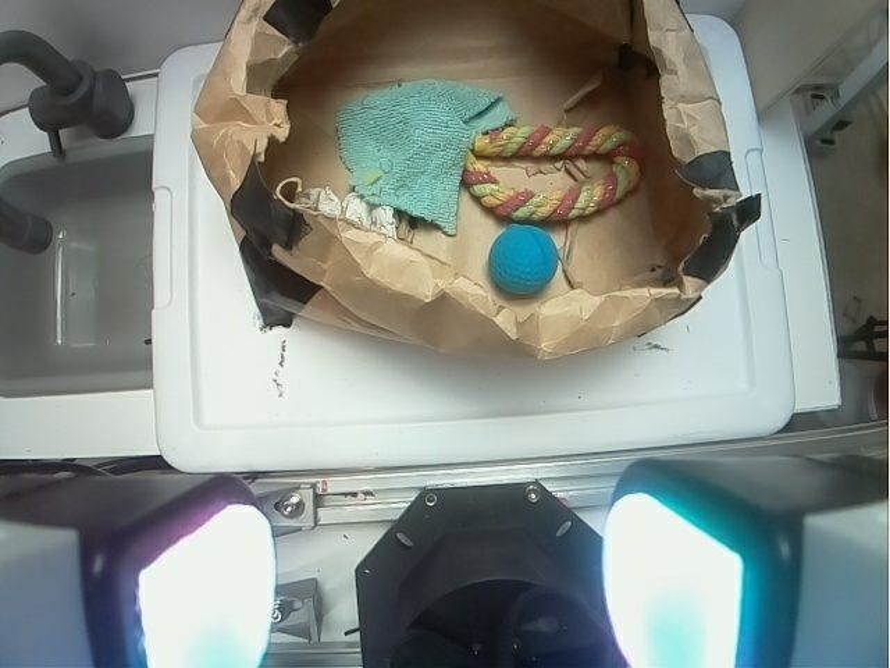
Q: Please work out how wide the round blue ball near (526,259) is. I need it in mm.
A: Looks like 40 mm.
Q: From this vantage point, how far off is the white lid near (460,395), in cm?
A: Somewhere near 28.2 cm.
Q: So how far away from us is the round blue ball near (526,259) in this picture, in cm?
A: Looks like 26.4 cm.
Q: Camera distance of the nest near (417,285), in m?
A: Approximately 0.186 m.
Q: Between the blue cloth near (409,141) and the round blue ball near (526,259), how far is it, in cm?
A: Around 10.5 cm.
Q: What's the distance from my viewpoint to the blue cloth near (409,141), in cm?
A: 28.4 cm or so.
